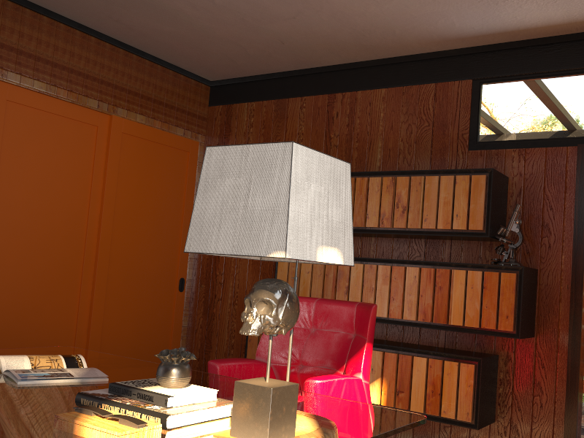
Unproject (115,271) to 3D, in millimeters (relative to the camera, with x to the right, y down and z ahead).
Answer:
(-1235, 373, 4599)

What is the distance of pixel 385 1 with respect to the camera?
352cm

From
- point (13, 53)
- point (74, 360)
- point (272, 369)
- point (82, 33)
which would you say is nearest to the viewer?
point (74, 360)

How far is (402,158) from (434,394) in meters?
1.53

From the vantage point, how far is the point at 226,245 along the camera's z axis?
156 cm

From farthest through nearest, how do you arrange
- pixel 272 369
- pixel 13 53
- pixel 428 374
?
pixel 13 53 → pixel 428 374 → pixel 272 369

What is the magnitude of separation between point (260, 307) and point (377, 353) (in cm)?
236

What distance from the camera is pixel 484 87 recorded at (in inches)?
158

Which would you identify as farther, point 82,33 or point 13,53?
point 82,33

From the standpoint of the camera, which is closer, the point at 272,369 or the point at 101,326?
the point at 272,369

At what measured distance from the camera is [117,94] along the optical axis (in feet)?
15.0

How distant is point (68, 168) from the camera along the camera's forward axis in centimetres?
431

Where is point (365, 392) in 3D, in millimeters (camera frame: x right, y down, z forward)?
(324, 765, 2832)

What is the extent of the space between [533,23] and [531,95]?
0.43 meters

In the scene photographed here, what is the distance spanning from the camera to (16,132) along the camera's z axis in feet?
13.2

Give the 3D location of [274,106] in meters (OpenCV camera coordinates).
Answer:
(-0.13, -0.85, 4.92)

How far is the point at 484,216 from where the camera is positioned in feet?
11.8

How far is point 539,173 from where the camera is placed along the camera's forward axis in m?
3.73

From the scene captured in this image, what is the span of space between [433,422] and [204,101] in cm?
303

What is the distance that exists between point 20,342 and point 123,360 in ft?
5.13

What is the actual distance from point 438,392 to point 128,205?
2509mm

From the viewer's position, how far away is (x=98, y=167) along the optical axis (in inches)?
177

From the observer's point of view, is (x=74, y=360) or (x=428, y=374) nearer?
(x=74, y=360)
